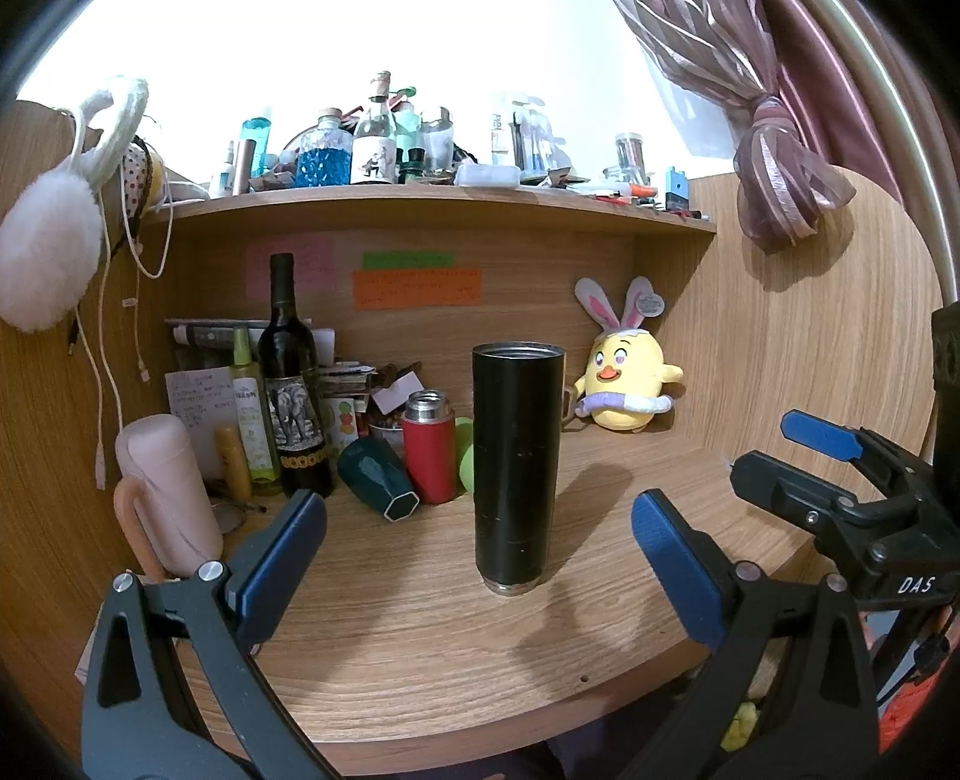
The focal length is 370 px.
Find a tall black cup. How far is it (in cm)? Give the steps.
Location: (517, 468)
Edge pixels: (474, 469), (557, 469)
Span in pixels = 557 − 474 = 83 px
Real span ≈ 5.9 cm
Depth = focal length × real span ÷ span in pixels = 370 × 5.9 ÷ 83 = 26.3 cm
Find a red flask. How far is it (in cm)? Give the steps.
Location: (428, 447)
Edge pixels: (404, 449), (457, 445)
Span in pixels = √((457 − 404)² + (449 − 445)²) = 53 px
Real span ≈ 6.0 cm
Depth = focal length × real span ÷ span in pixels = 370 × 6.0 ÷ 53 = 41.9 cm
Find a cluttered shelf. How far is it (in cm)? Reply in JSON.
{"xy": [432, 200], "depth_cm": 35.1}
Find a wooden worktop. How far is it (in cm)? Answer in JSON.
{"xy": [419, 647], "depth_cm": 22.8}
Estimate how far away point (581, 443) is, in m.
0.581
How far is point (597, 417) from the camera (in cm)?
61.8
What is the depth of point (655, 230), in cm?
51.4
